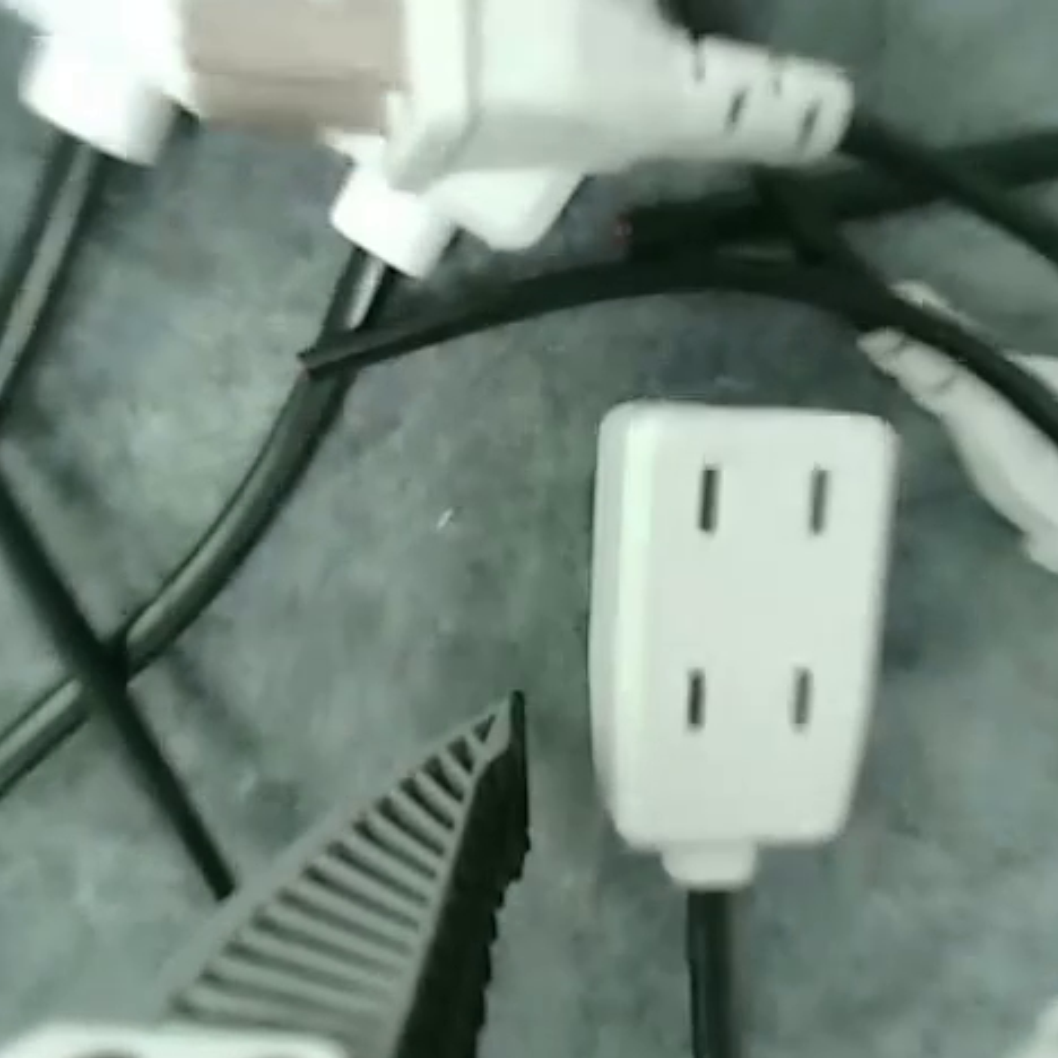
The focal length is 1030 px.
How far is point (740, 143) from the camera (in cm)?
8.6
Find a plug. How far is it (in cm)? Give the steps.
Pixel: (740, 518)
Endpoints: (591, 641), (876, 656)
Apparent size = sqrt((876 - 591)**2 + (656 - 641)**2) = 285 px
Physical size ~ 2.8 cm
Depth = focal length * physical size / apparent size = 1030 * 2.8 / 285 = 10.1 cm
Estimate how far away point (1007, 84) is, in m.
0.109
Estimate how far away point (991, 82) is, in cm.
10.8
